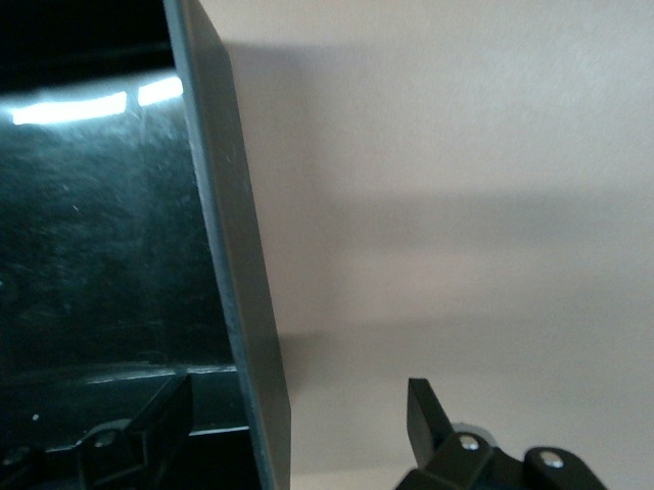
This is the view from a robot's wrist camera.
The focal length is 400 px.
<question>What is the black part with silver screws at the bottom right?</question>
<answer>Part of the gripper.</answer>
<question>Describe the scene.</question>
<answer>A dark, glossy box-like object with an open or recessed face fills the left side, with bright light reflected on its surface. To the right is a plain, pale surface with soft shadows. Black gripper parts with silver screws show along the bottom edge.</answer>
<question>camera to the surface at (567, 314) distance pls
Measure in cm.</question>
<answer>23.2 centimeters.</answer>
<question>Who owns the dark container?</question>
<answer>Can't tell from the photo.</answer>
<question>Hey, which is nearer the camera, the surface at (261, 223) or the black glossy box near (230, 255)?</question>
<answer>The black glossy box near (230, 255).</answer>
